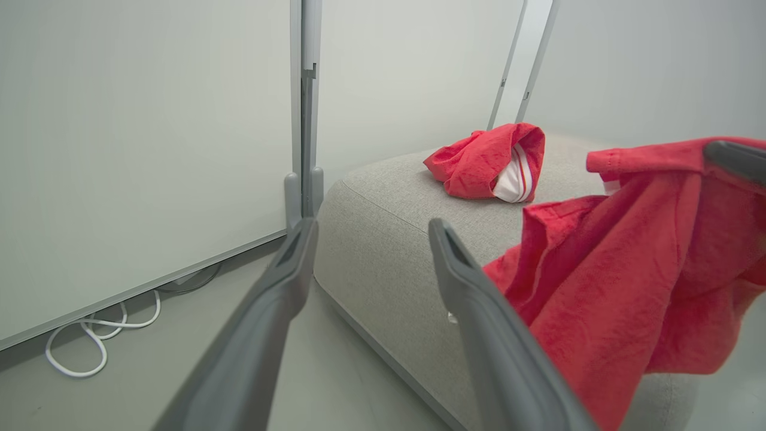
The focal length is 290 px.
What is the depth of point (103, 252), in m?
0.498
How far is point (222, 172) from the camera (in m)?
0.603
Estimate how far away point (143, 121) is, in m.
0.470
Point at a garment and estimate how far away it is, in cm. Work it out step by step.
Location: (488, 166)
Opposite edges: (429, 155), (542, 164)
Size in the image = √((542 − 429)² + (164 − 155)²) = 113 px
Actual size ≈ 15.9 cm
Depth = focal length × actual size / size in the image = 290 × 15.9 / 113 = 40.8 cm
